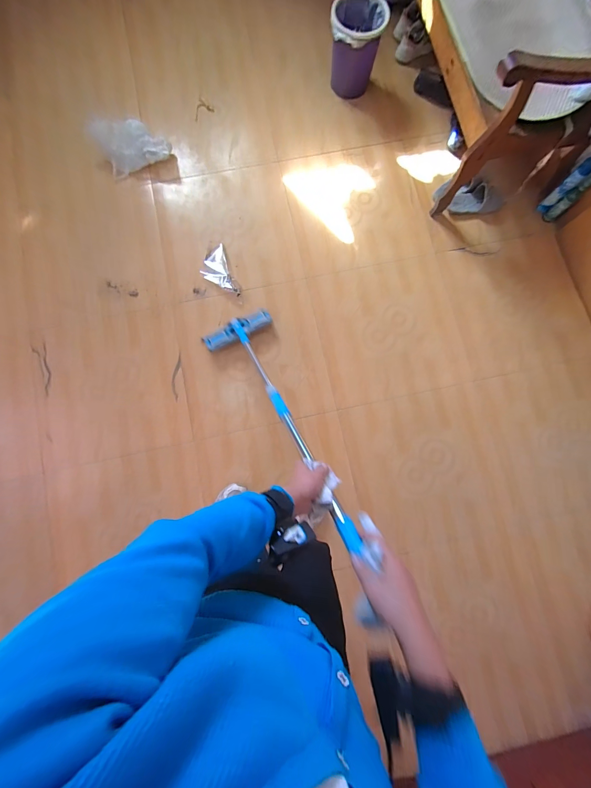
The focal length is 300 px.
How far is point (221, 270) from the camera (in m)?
1.36
